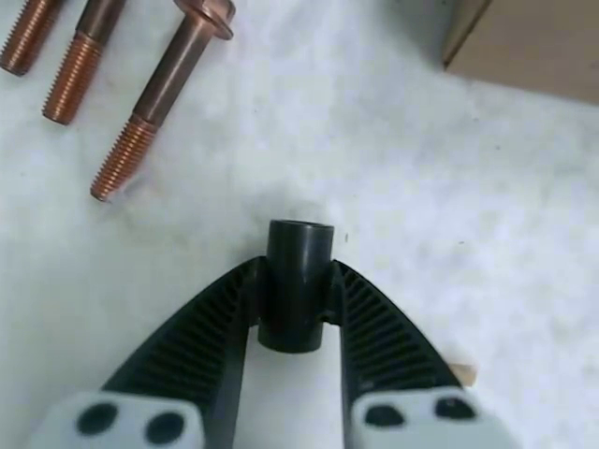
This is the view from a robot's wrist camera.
Given the box seen at <524, 38> and point <295, 116>, the farther one from the lens is point <295, 116>.
Between point <253, 374> and point <220, 375>, the one that comes first in depth is point <220, 375>.
The box seen at <524, 38> lies at a distance from point <14, 40> of about 15.1 centimeters.
The range from the camera to point <489, 112> is 12.8 centimeters.
The camera's distance to point <14, 40> comes out to 13.4 centimeters.
From the lens, point <117, 240> is about 13.3 centimeters away.
